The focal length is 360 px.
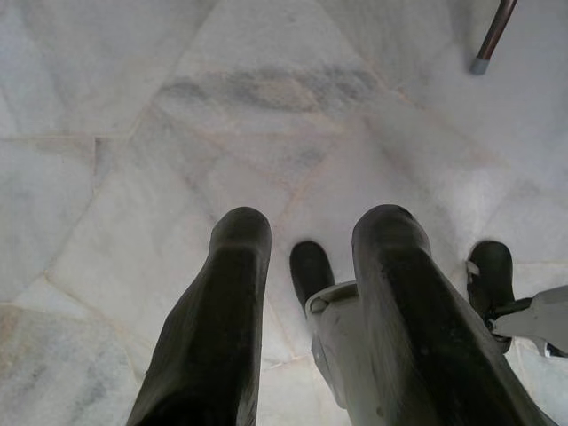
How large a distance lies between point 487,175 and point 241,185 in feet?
1.376

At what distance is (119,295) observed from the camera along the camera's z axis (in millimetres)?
638

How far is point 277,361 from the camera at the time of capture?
62.5cm

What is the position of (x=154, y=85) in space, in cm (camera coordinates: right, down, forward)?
(-23.2, -22.4, 62.8)

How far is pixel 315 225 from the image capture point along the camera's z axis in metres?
0.619

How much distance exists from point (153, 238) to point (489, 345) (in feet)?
2.039

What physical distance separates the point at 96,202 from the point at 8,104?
0.239 metres

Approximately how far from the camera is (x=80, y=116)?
635mm

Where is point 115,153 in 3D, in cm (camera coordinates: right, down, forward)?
(-30.3, -10.5, 63.3)

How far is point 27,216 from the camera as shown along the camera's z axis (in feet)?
2.109

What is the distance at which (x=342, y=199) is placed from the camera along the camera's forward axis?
617 millimetres

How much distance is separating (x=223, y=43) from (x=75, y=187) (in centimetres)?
36.5

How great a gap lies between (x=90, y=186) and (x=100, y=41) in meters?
0.258

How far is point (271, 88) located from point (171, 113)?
0.179 m

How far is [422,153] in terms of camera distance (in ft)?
2.004

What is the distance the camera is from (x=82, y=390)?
0.643 m

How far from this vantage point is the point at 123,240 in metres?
0.636

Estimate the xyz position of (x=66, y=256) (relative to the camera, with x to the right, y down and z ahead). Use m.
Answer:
(-0.396, 0.077, 0.641)
